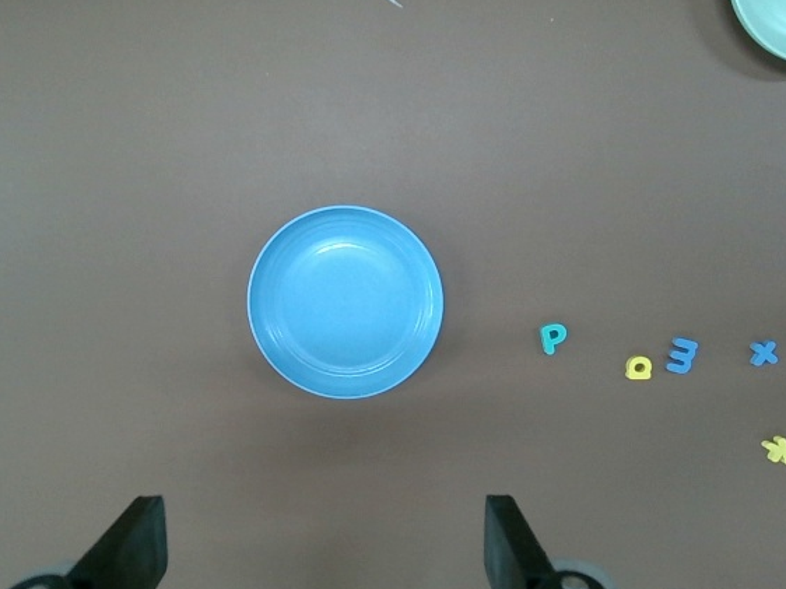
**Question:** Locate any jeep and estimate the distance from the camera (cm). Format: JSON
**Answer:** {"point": null, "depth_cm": null}

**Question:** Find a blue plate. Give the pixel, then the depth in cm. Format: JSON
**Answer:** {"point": [347, 300], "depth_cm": 56.4}

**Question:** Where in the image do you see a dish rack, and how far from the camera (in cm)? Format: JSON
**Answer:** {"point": null, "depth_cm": null}

